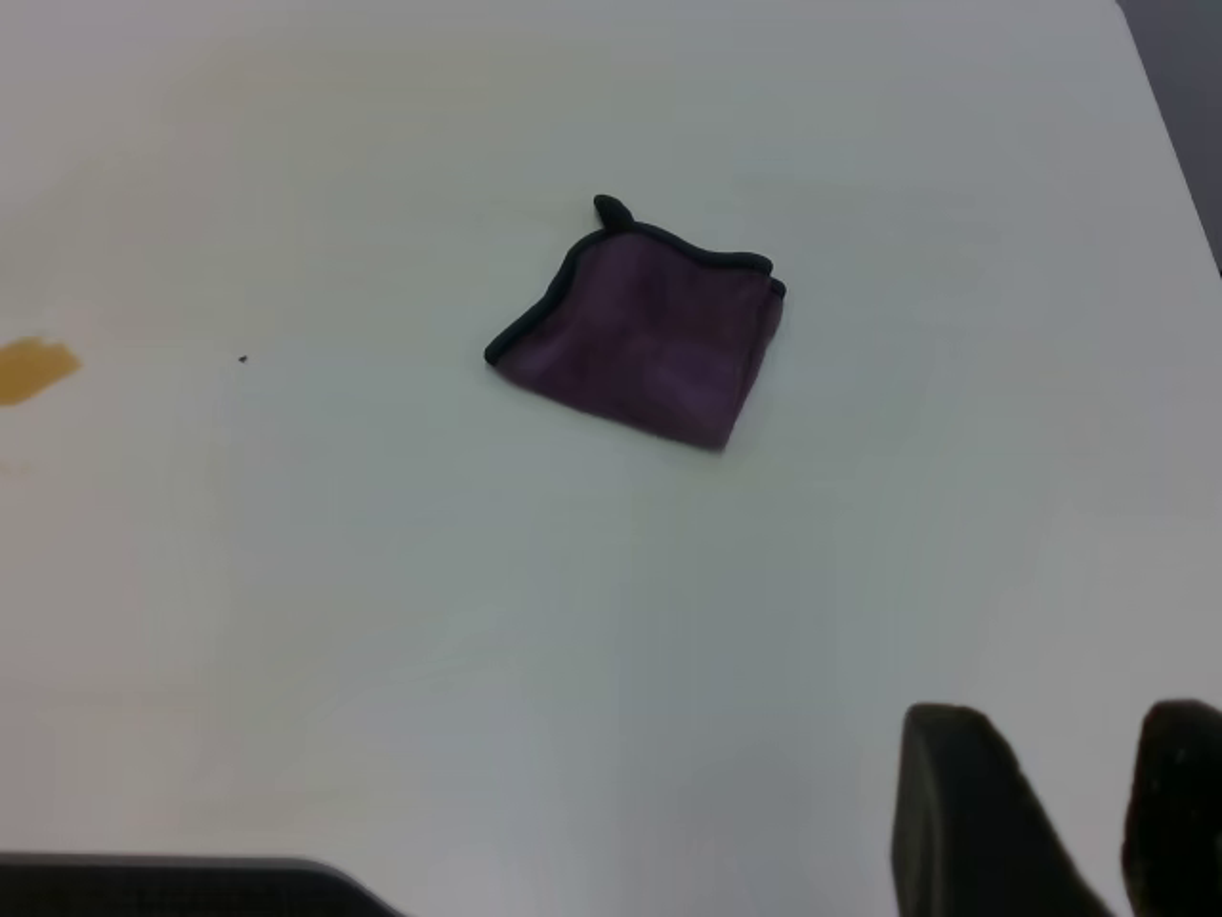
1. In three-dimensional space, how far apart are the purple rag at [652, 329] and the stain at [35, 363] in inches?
12.0
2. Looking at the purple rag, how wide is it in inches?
4.6
